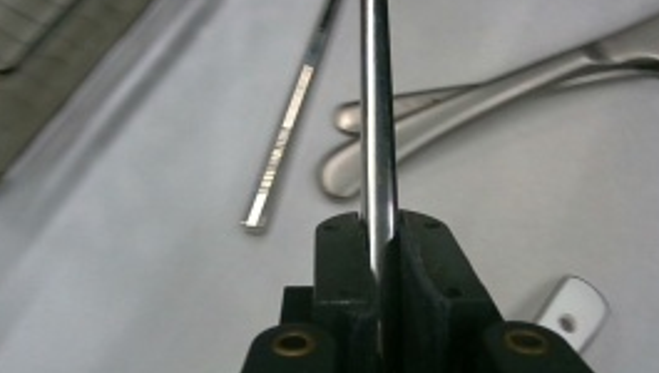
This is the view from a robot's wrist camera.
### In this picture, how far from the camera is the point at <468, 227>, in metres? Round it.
Approximately 0.19 metres

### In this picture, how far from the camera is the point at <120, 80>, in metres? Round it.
Approximately 0.21 metres

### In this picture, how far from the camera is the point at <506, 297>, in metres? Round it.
Approximately 0.18 metres

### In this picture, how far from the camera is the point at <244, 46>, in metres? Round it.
Approximately 0.21 metres

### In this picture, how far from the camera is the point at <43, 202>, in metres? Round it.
Approximately 0.19 metres

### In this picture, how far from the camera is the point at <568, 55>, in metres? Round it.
Approximately 0.20 metres

